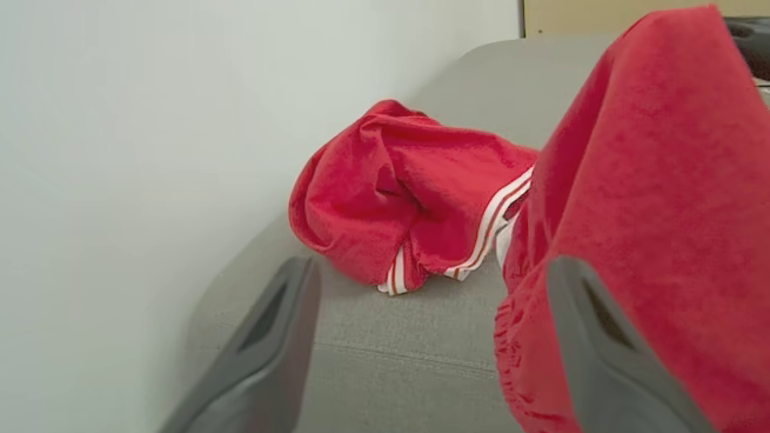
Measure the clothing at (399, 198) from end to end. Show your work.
Actual size ≈ 17.2 cm
Endpoints: (308, 163), (493, 234)
Apparent size = √((493 − 308)² + (234 − 163)²) = 198 px
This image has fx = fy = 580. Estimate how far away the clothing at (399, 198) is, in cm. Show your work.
Depth = focal length × actual size ÷ apparent size = 580 × 17.2 ÷ 198 = 50.4 cm
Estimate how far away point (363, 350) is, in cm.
47.4
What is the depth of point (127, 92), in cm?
54.1
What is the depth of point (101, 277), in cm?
52.7
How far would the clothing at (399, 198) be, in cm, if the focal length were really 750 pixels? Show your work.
Depth = focal length × actual size ÷ apparent size = 750 × 17.2 ÷ 198 = 65.2 cm
